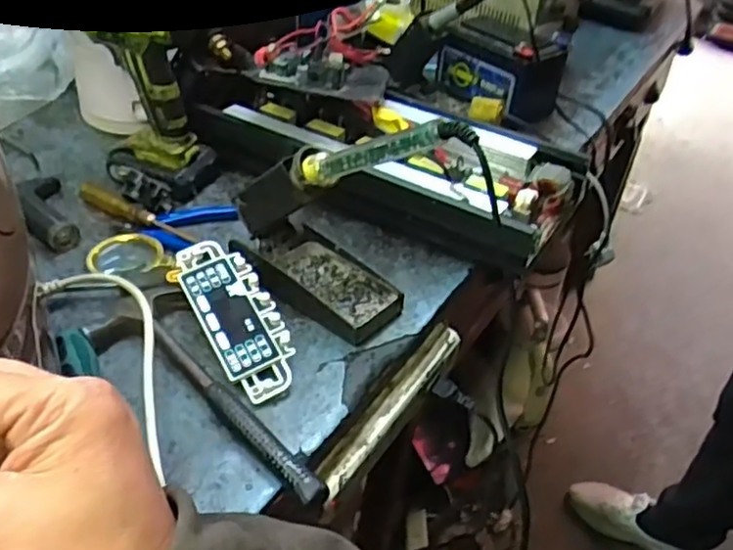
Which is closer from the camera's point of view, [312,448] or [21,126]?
[312,448]

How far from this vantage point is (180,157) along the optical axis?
72.9 centimetres

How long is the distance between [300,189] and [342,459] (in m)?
0.223

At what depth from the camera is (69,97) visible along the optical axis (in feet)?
2.948

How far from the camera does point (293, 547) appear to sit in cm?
27.4

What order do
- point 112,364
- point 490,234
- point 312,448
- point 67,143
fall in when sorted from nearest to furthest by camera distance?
point 312,448 → point 112,364 → point 490,234 → point 67,143

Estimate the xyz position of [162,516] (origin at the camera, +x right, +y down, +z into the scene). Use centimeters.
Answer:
(-7.5, 8.9, 25.0)

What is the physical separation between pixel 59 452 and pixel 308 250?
0.442 m

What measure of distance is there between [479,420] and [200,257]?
95.0cm

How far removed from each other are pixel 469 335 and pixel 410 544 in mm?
552

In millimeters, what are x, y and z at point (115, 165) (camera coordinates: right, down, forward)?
(-276, -120, 746)

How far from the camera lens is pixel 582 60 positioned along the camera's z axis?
3.753 ft

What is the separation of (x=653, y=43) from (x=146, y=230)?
0.970 meters

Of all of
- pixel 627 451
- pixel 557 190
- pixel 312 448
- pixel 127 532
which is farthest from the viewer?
pixel 627 451

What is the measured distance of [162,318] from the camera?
591 millimetres

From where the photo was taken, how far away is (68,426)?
0.774 ft

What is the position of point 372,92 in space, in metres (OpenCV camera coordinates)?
(0.006, -0.194, 0.721)

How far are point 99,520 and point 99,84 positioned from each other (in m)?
0.715

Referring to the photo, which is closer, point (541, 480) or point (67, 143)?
point (67, 143)

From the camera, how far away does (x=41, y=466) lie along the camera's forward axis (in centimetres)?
23.1

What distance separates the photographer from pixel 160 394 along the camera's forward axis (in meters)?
0.534

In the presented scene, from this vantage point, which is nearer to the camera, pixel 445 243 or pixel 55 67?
pixel 445 243

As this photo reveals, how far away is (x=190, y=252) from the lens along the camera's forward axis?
595mm
